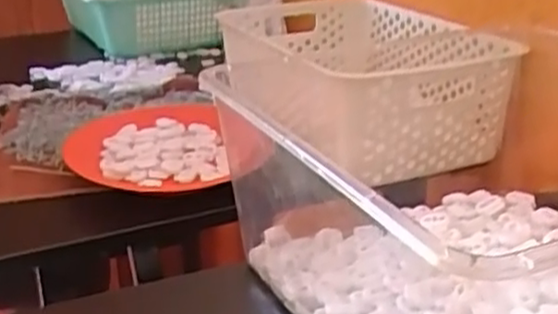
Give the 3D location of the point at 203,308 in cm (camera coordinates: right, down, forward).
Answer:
(-5.0, 10.2, 48.2)

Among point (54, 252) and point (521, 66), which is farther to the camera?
point (521, 66)

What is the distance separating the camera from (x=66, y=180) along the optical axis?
2.090 feet

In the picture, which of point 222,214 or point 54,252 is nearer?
point 54,252

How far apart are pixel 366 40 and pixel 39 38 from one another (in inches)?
22.13

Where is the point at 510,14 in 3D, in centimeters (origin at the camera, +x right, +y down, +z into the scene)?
(21.9, -13.5, 68.8)

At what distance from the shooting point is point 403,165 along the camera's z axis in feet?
2.109

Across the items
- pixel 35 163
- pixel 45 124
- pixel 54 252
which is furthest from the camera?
pixel 45 124

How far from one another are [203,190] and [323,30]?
384 millimetres

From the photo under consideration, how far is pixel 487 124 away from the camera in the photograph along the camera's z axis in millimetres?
691

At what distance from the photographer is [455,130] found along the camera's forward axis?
2.209 ft

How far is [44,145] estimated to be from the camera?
69.9cm

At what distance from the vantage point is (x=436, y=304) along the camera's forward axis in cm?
43.4

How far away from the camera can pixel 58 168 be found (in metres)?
0.658

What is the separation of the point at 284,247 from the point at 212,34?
26.08 inches

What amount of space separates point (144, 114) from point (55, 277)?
0.226m

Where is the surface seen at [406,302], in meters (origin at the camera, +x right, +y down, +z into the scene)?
(0.077, 0.087, 0.436)

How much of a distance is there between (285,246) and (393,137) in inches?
6.46

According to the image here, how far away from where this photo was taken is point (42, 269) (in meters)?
0.541

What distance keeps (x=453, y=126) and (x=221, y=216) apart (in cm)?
23.2

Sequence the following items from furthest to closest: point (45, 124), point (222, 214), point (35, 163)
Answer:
point (45, 124), point (35, 163), point (222, 214)

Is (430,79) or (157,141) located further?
(157,141)

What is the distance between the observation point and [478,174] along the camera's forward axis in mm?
702
